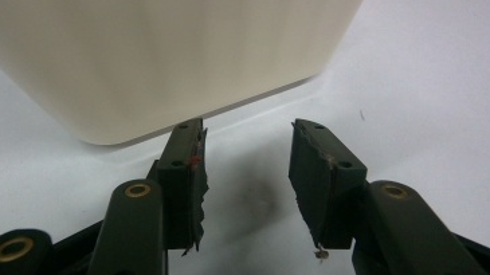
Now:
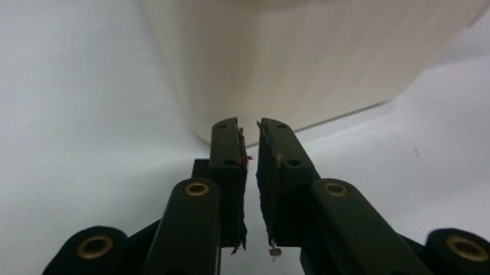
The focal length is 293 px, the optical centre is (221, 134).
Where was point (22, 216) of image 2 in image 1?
out of view
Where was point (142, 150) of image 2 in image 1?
[51, 150]
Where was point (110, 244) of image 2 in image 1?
on the gripper
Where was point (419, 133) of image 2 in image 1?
[365, 94]
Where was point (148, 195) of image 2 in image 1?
[55, 201]
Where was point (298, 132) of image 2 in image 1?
[230, 108]
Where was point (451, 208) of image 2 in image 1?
[400, 175]
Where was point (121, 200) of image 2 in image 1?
[24, 211]
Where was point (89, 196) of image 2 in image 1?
out of view
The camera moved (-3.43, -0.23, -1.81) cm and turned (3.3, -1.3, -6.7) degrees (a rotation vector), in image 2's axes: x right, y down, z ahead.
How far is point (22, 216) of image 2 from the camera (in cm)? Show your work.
Same point in image 1: out of view, so can't triangulate
Depth: about 13.0 cm
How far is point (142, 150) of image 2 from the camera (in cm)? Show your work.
Same point in image 1: (51, 150)
Lens distortion: small
With the camera's turn undone = (51, 150) rotated by (-3.3, 1.3, 6.7) degrees = (58, 147)
Shift in x = 58 - 142 = -84 px
Pixels from centre = 58 - 221 = -163 px
Depth = (focal length * move right - pixels from centre * move ahead) / shift = (293 * (-3.43) - (-163) * (-1.81)) / (-84) = (-1004.99 - 295.03) / (-84) = -1300.02 / (-84) = 15.5 cm
